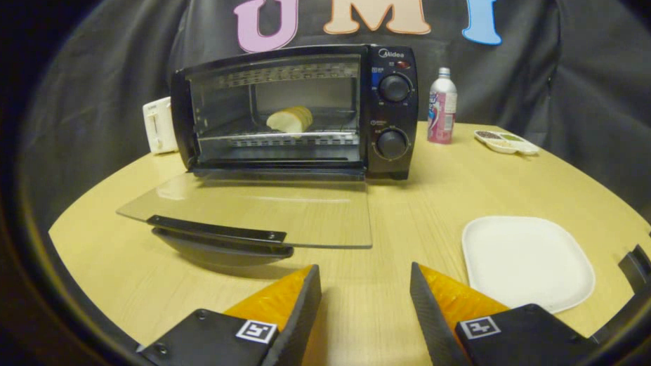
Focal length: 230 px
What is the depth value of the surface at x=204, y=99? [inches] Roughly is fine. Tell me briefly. Roughly 12 inches.
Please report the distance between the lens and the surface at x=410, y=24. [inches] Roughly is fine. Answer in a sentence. It's 21 inches away.
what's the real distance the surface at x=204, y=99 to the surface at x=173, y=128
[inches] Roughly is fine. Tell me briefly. Around 3 inches, point to point.
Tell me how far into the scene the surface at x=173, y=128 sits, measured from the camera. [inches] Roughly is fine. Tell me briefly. Close to 12 inches.
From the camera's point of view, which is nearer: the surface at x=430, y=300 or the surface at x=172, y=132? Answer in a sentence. It's the surface at x=430, y=300.
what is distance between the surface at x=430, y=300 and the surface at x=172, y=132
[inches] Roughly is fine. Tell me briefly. About 25 inches apart.
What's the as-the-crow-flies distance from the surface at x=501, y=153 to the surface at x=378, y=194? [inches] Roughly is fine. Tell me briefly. Looks like 14 inches.
